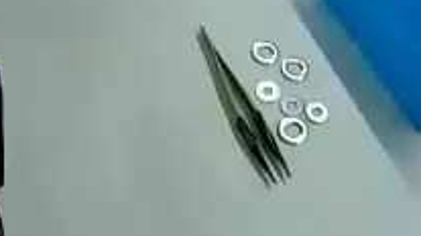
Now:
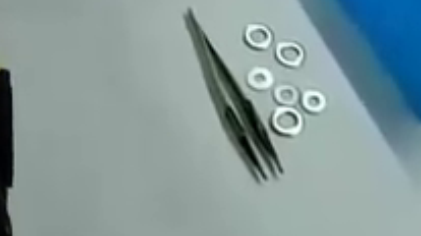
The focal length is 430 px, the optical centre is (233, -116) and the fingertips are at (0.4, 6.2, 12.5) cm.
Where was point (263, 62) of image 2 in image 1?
[270, 76]
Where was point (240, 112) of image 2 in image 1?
[251, 122]
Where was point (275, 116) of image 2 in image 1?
[282, 126]
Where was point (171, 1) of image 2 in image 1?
[181, 19]
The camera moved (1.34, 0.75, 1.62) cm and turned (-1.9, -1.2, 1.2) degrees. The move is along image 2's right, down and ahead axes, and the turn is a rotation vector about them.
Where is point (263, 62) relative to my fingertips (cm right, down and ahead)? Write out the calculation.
Same point in image 1: (270, 76)
Lens distortion: too large to triangulate
Depth by eye ≈ 24.9 cm
Right of the camera ≈ 1.8 cm
Down from the camera ≈ 11.0 cm
From the fingertips = (right, down, depth) − fingertips = (1.8, 11.0, 24.9) − (0.4, 6.2, 12.5) = (1.4, 4.8, 12.4) cm
Between the fingers? no
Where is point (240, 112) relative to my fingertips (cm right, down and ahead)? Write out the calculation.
Same point in image 1: (251, 122)
Lens distortion: too large to triangulate
Depth by eye ≈ 21.9 cm
Right of the camera ≈ 0.4 cm
Down from the camera ≈ 12.9 cm
From the fingertips = (right, down, depth) − fingertips = (0.4, 12.9, 21.9) − (0.4, 6.2, 12.5) = (0.0, 6.7, 9.4) cm
Between the fingers? no
